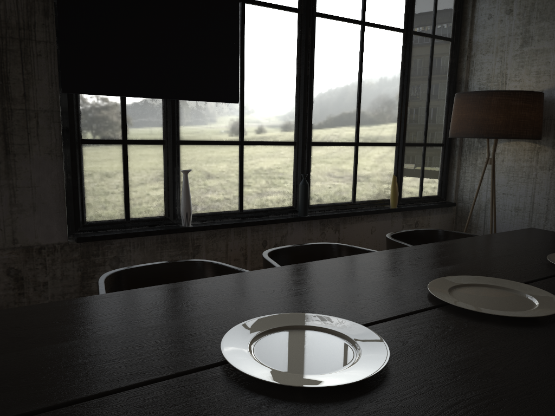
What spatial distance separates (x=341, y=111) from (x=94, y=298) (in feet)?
9.53

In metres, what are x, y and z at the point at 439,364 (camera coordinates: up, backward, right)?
(-0.43, -1.45, 0.49)

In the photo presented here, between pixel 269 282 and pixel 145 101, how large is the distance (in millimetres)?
1755

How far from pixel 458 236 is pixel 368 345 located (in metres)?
2.30

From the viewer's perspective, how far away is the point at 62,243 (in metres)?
3.04

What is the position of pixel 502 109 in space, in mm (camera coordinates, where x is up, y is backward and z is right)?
(918, -3875, 1812)

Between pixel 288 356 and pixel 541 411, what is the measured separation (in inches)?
27.2

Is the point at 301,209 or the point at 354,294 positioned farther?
the point at 301,209

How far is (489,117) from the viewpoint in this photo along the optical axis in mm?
3920

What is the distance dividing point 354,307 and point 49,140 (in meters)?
2.12

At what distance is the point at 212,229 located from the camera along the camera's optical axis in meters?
3.54

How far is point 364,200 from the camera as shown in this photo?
14.9 ft

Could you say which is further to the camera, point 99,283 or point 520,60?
point 520,60

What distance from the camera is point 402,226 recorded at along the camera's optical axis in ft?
15.5

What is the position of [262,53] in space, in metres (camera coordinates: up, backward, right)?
(1.30, -3.69, -0.12)

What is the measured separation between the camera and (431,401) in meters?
1.25

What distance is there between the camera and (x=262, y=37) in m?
3.67

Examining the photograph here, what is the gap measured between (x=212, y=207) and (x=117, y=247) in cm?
78

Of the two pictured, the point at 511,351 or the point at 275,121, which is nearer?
the point at 511,351

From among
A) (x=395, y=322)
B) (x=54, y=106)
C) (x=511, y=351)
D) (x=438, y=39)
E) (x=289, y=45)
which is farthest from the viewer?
(x=438, y=39)

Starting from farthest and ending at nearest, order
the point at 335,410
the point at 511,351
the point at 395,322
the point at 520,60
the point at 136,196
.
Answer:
the point at 520,60 → the point at 136,196 → the point at 395,322 → the point at 511,351 → the point at 335,410

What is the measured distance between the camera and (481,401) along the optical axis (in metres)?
1.25

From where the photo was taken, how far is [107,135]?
10.4 feet
